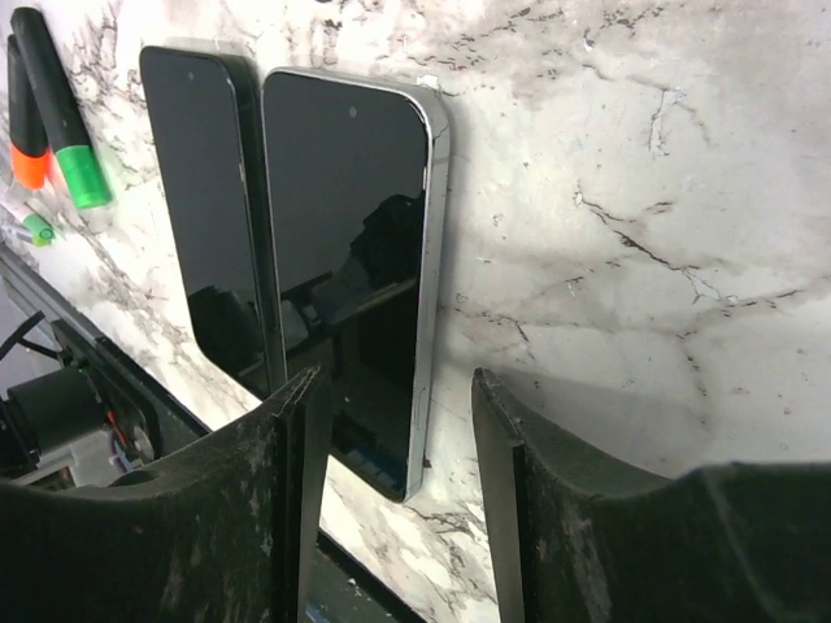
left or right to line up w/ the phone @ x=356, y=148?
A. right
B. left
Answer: B
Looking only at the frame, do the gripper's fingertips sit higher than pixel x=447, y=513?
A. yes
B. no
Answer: A
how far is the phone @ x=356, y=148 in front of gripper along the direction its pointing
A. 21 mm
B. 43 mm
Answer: B
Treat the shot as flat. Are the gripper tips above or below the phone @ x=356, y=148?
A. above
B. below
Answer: B
